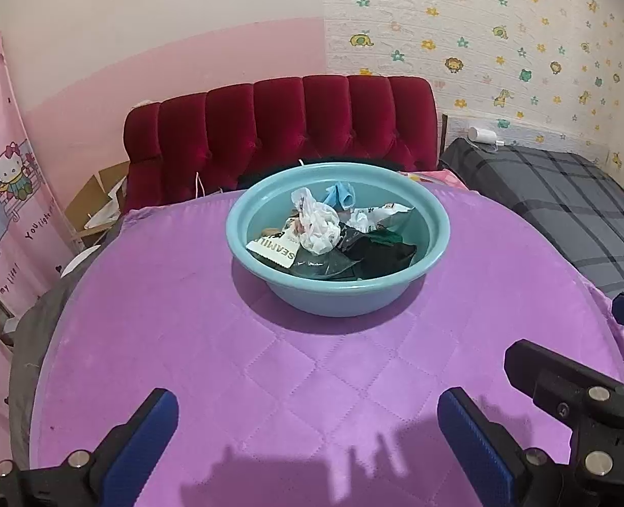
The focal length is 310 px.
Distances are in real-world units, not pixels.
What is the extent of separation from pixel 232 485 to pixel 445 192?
0.584m

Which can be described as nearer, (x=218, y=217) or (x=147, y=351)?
(x=147, y=351)

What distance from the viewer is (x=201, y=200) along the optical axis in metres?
0.578

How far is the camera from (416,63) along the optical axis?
43.81 inches

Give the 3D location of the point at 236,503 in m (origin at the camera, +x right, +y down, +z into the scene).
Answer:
(-0.068, 0.219, 0.206)

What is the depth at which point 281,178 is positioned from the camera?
0.451 m

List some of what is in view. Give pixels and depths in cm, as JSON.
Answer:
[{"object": "light blue plastic basin", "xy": [337, 292], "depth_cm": 27.2}, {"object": "crumpled white plastic bag", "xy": [319, 227], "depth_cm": 36.8}, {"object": "printed packet", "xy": [278, 252], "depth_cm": 34.7}]

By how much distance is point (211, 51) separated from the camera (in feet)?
3.274

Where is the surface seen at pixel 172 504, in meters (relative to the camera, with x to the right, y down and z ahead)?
(-0.133, 0.228, 0.199)

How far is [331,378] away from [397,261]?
160mm

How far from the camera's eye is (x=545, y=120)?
50.60 inches

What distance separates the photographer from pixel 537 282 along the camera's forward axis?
1.239 ft

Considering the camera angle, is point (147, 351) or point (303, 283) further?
point (147, 351)

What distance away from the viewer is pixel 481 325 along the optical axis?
1.104 feet

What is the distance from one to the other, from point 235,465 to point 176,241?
1.205 feet

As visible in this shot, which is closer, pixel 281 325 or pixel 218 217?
pixel 281 325

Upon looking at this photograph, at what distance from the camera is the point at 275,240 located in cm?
35.6

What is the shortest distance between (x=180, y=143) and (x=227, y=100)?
0.765ft
